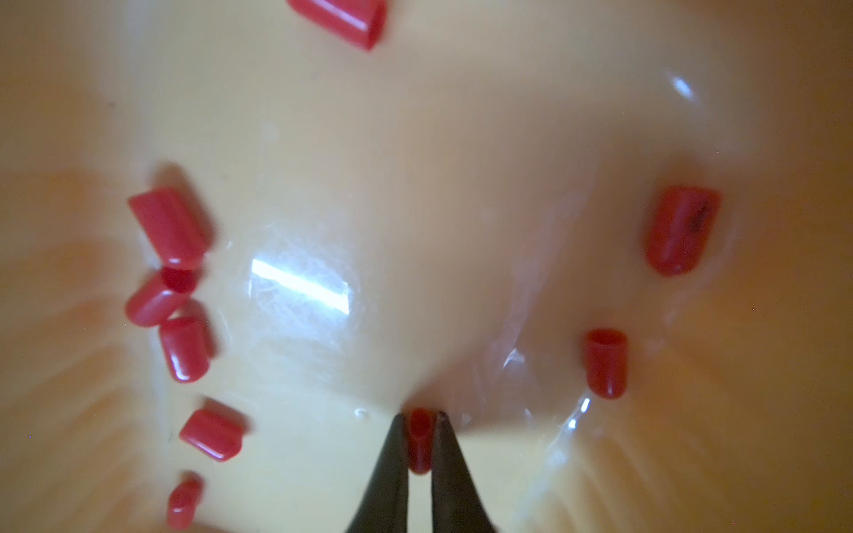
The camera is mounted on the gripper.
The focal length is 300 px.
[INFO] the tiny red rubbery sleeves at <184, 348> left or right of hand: Left.
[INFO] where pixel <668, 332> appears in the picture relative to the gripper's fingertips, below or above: Above.
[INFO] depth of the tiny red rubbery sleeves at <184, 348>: 82 millimeters.
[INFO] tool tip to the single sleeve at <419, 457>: 8 millimeters.
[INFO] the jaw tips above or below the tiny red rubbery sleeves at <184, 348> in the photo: Below.
